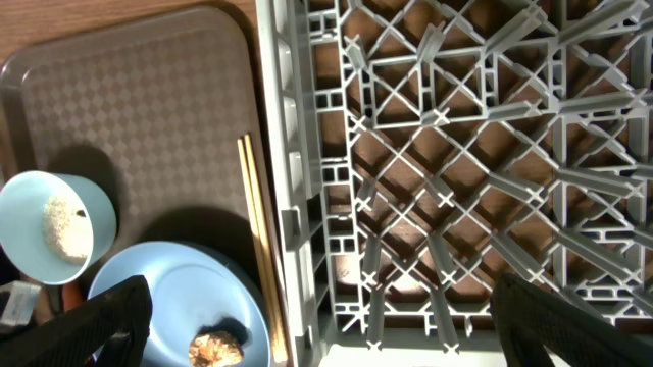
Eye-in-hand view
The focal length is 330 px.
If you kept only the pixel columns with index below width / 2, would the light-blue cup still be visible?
Yes
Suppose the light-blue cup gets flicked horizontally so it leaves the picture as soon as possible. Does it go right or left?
Left
